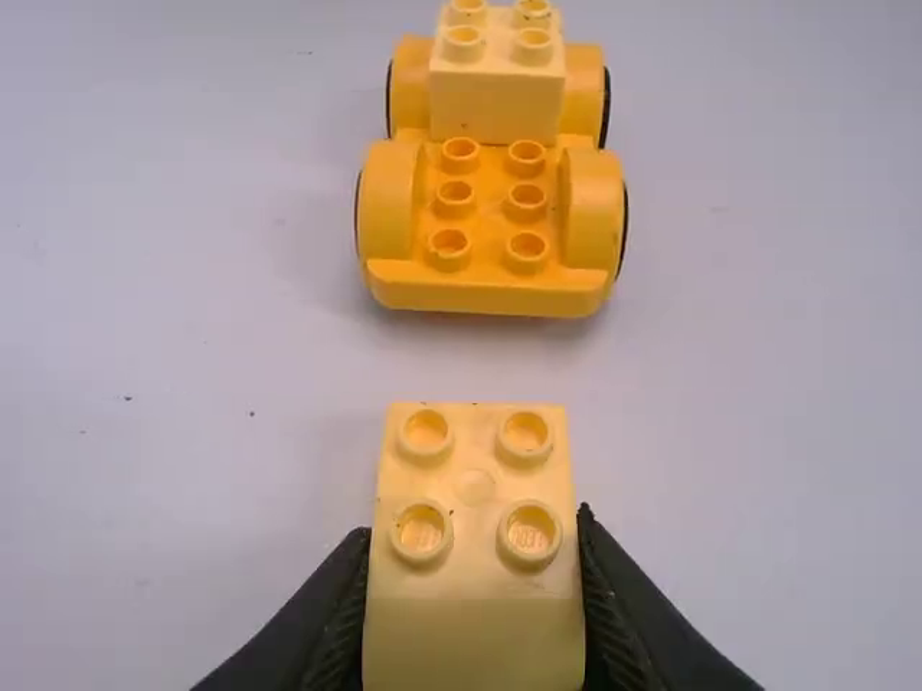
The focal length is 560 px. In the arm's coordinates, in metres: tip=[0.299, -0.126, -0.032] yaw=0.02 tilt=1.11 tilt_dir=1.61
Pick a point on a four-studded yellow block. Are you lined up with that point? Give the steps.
Four-studded yellow block: at (476, 482)
Where the gripper would land if lowered straight down: (476, 554)
Gap right in the picture ≈ 0.000 m
Gap up in the picture ≈ 0.009 m
Picture right, in the arm's axes = (cos(yaw), sin(yaw)) = (cos(0.02), sin(0.02)) = (1.000, 0.020)
Picture up, in the arm's axes = (-sin(yaw), cos(yaw)) = (-0.020, 1.000)
Move = gap right * picture right + gap up * picture up = 0.000 * (1.000, 0.020) + 0.009 * (-0.020, 1.000) = (0.000, 0.009) m
New position = tip + move = (0.299, -0.126) + (0.000, 0.009) = (0.299, -0.117) m
Length of the move = sqrt(0.000^2 + 0.009^2) = 0.009 m
Lined up (within 0.02 m)? 0.009 < 0.02, so yes
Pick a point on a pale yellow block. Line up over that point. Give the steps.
Pale yellow block: at (497, 101)
Where the gripper would land if lowered straight down: (476, 554)
Gap right in the picture ≈ 0.007 m
Gap up in the picture ≈ 0.099 m
Picture right, in the arm's axes = (cos(yaw), sin(yaw)) = (cos(0.02), sin(0.02)) = (1.000, 0.020)
Picture up, in the arm's axes = (-sin(yaw), cos(yaw)) = (-0.020, 1.000)
Move = gap right * picture right + gap up * picture up = 0.007 * (1.000, 0.020) + 0.099 * (-0.020, 1.000) = (0.005, 0.099) m
New position = tip + move = (0.299, -0.126) + (0.005, 0.099) = (0.304, -0.027) m
Length of the move = sqrt(0.005^2 + 0.099^2) = 0.099 m
Lined up to begin with (within 0.02 m)? 0.099 >= 0.02, so no
